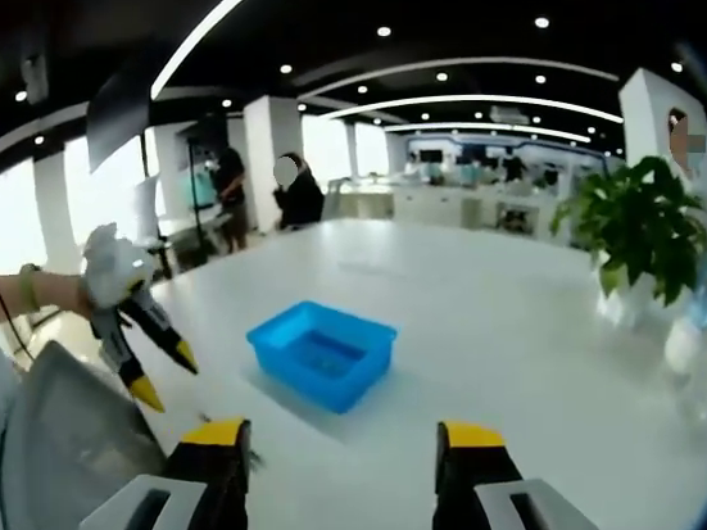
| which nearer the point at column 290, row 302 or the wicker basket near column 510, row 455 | Wicker basket not found |
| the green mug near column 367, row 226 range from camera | Green mug not visible |
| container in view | Yes |
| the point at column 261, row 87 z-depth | 329.0 centimetres |
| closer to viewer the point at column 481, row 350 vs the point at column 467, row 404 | The point at column 467, row 404 |
